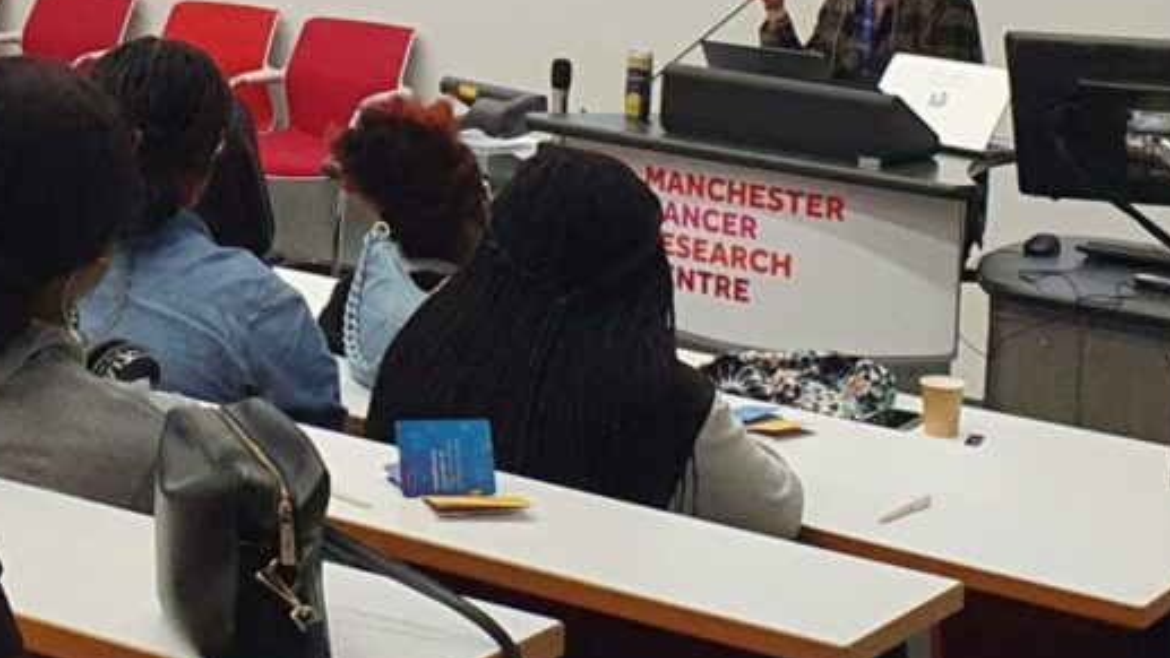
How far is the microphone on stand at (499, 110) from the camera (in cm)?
617.6
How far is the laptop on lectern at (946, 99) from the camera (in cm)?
567.6
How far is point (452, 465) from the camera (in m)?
2.786
